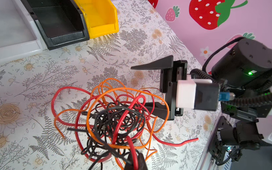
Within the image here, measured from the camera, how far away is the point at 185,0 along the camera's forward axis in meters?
0.61

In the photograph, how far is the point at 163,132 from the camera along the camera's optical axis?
37.2 centimetres

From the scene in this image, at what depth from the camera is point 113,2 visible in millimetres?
549

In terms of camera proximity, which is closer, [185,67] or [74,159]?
[185,67]

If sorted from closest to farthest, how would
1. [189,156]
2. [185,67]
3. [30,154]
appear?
[185,67]
[30,154]
[189,156]

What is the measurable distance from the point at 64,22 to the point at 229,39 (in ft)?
2.33

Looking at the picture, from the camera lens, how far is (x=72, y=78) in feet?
1.08

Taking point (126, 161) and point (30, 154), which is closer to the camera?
point (126, 161)

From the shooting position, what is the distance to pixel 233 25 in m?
0.52

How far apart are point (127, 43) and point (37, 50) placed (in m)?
0.29

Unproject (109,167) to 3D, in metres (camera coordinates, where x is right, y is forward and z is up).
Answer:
(-0.068, 0.273, -0.200)

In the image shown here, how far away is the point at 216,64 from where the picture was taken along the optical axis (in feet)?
0.69

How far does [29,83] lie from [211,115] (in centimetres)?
67.0

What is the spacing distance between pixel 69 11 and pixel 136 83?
30.2cm

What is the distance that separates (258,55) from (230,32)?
0.50 m

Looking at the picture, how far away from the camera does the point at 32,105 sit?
26.8cm

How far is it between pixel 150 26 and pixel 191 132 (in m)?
0.50

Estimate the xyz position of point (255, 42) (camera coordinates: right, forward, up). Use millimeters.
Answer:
(189, 182, 62)

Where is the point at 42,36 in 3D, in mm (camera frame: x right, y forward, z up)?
(-238, 292, 113)

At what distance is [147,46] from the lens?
0.52m

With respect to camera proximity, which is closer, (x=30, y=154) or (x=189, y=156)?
(x=30, y=154)

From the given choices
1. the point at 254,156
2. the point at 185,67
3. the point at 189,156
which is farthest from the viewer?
the point at 254,156

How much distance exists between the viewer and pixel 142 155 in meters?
0.08
